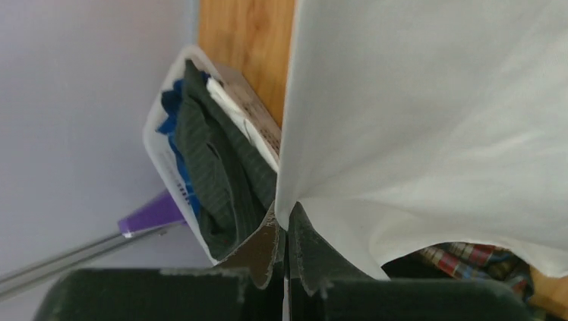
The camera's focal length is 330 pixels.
[INFO] the point at 65,14 camera distance: 49.8 centimetres
[INFO] viewer distance to the point at 218,1: 59.1 centimetres
[INFO] the point at 216,49 z-depth: 62.1 centimetres
[INFO] farther object (the point at 448,253 | the point at 115,136): the point at 115,136
[INFO] distance camera to the point at 193,220: 61.0 centimetres
[INFO] camera depth of the point at 241,234: 43.8 centimetres
